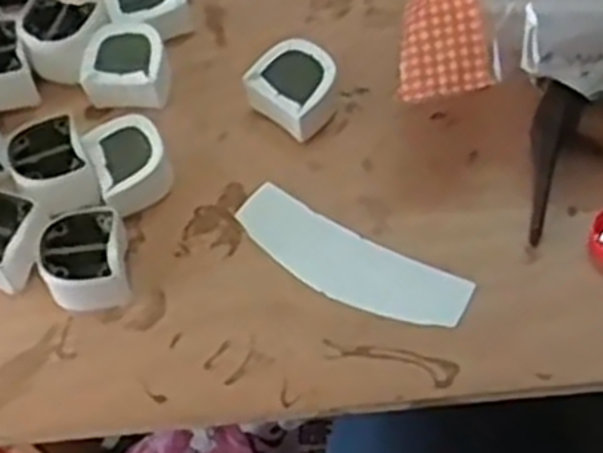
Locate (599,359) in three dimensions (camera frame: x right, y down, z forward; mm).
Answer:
(152, 67, 484)

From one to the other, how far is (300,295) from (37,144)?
174 mm

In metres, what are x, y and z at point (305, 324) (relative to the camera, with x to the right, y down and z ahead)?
(0.002, 0.052, 0.518)

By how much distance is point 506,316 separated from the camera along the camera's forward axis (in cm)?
50.2

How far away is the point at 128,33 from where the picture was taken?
61.3 cm

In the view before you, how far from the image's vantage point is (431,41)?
52.4 centimetres

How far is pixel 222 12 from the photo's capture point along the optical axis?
65.1 centimetres

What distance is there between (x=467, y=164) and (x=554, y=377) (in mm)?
135

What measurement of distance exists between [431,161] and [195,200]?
0.453ft

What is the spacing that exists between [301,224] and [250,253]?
0.033 m

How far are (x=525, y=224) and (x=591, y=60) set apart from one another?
3.64 inches

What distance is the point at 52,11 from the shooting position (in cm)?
62.9

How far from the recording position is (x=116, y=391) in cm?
51.7

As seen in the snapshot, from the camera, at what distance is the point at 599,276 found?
0.506 metres

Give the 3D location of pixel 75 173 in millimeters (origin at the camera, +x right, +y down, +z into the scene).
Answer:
(-124, -28, 558)

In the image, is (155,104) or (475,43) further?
(155,104)

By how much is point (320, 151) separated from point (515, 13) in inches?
5.42

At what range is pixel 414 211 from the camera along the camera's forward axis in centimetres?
54.4

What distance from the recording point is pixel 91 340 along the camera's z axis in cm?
53.6

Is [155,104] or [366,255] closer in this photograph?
[366,255]
